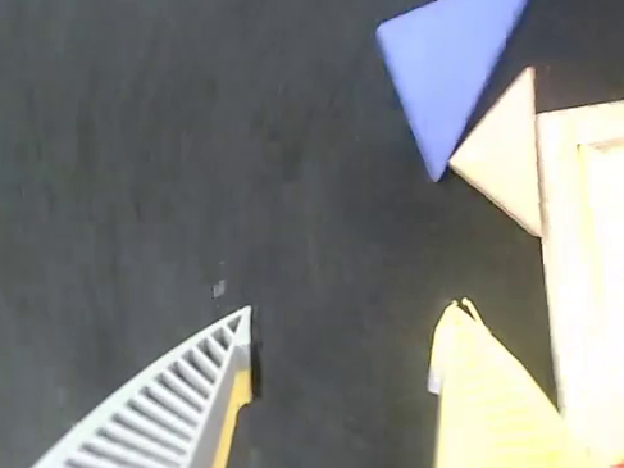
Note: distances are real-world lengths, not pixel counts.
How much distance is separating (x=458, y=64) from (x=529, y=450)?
4.44 inches

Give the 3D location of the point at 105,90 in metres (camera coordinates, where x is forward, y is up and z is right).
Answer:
(0.175, 0.043, -0.062)

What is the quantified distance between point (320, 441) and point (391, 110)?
0.104 m

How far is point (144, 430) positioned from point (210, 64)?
0.116m

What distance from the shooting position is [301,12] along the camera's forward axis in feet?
0.557

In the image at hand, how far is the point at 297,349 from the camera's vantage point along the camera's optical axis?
18.1 centimetres

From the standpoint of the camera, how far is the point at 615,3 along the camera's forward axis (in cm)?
16.7

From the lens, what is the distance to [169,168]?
17.6cm

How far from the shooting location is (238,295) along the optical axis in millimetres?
180

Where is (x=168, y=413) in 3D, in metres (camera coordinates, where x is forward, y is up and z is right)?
(0.093, -0.029, -0.023)

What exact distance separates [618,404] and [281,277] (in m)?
0.105

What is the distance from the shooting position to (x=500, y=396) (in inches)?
3.91

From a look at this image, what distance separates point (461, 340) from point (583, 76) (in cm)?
9.7

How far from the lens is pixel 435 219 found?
0.175 meters

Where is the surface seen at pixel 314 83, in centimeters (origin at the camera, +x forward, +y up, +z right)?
(17.2, 4.4, 0.1)

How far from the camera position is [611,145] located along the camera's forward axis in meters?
0.166

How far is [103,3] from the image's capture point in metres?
0.172

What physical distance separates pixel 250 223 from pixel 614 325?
109 millimetres
